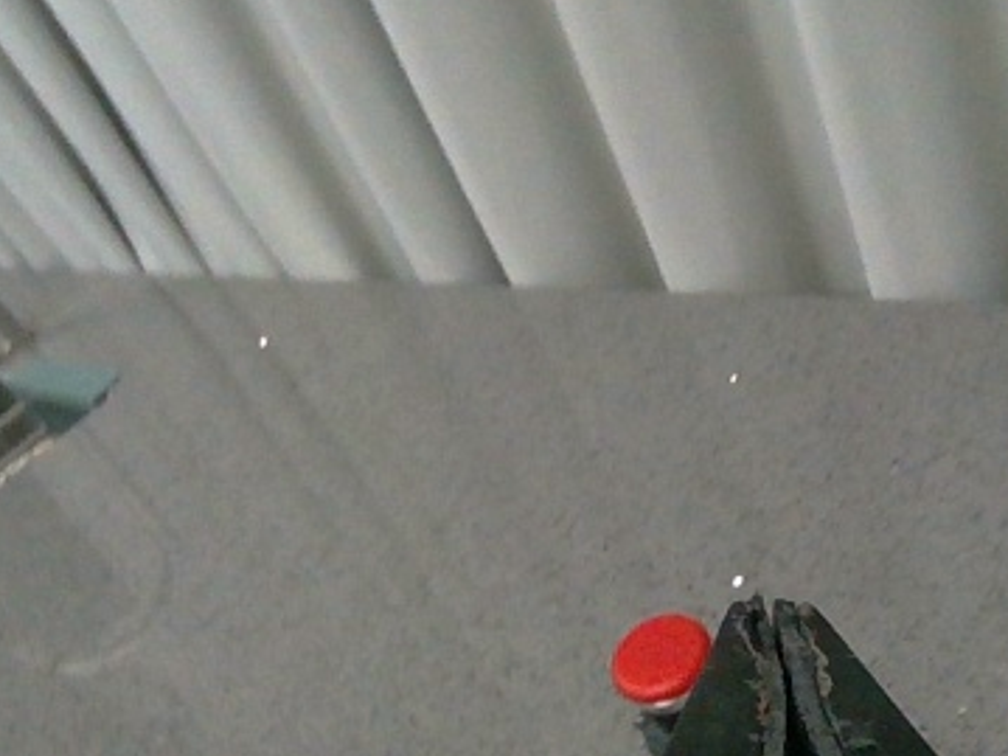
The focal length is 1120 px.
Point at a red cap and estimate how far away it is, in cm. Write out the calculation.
Position in the image: (655, 664)
Endpoints: (637, 700), (680, 614)
Size in the image = √((680 − 637)² + (700 − 614)²) = 96 px
Actual size ≈ 3.5 cm
Distance from the camera = focal length × actual size / size in the image = 1120 × 3.5 / 96 = 40.8 cm
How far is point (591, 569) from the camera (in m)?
0.562
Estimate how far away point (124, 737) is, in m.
0.596
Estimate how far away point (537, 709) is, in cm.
49.9
